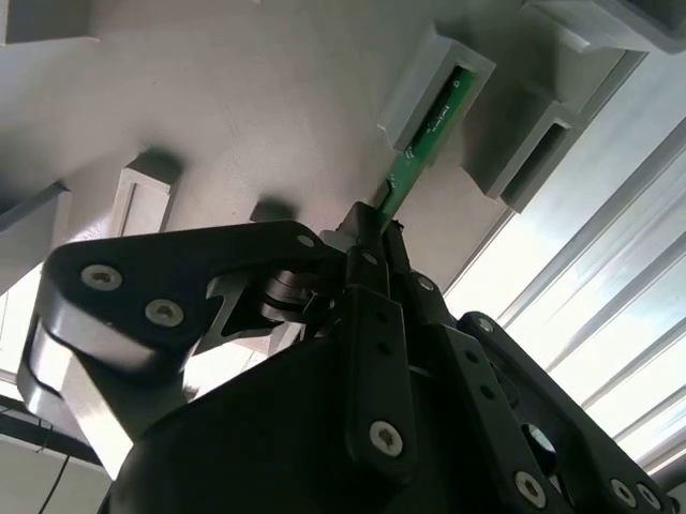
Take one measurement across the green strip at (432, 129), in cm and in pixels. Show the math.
Physical size ≈ 5.5 cm
Endpoints: (379, 211), (470, 73)
Apparent size = sqrt((470 - 379)^2 + (211 - 73)^2) = 165 px
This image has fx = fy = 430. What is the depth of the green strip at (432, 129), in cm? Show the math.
Depth = focal length * physical size / apparent size = 430 * 5.5 / 165 = 14.3 cm
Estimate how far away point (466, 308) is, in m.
0.20
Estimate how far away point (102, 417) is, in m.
0.07
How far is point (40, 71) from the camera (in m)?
0.14
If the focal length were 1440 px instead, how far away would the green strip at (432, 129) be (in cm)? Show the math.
Depth = focal length * physical size / apparent size = 1440 * 5.5 / 165 = 48.0 cm
